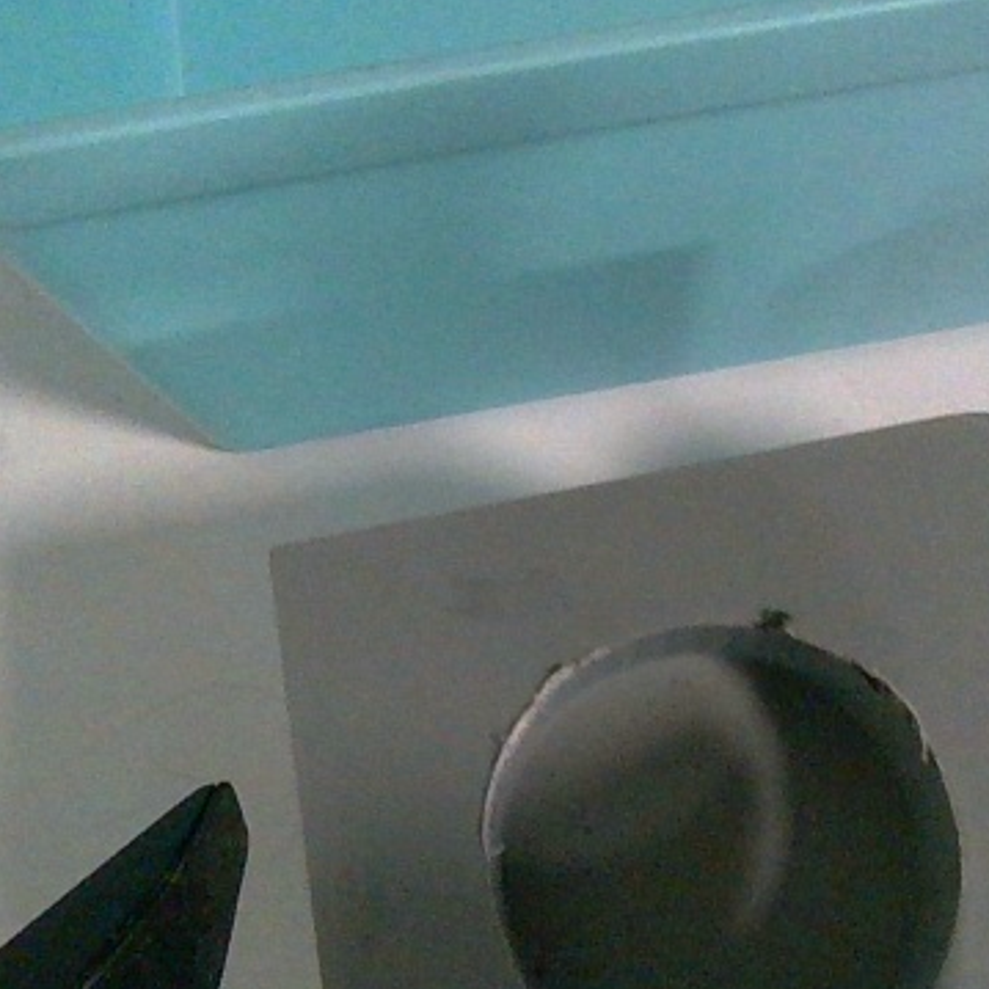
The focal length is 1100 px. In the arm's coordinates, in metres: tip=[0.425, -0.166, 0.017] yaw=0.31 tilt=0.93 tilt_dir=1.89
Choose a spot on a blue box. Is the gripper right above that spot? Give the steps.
Blue box: at (381, 155)
Spot straight below the gripper: (647, 831)
Gap right in the image ≈ -0.032 m
Gap up in the image ≈ 0.075 m
Image right, in the arm's axes = (cos(yaw), sin(yaw)) = (cos(0.31), sin(0.31)) = (0.952, 0.305)
Image up, in the arm's axes = (-sin(yaw), cos(yaw)) = (-0.305, 0.952)
Move = gap right × image right + gap up × image up = -0.032 × (0.952, 0.305) + 0.075 × (-0.305, 0.952) = (-0.053, 0.062) m
New position = tip + move = (0.425, -0.166) + (-0.053, 0.062) = (0.372, -0.104) m
Length of the move = √((-0.053)² + 0.062²) = 0.082 m
Lined up (within 0.02 m)? 0.082 ≥ 0.02, so no
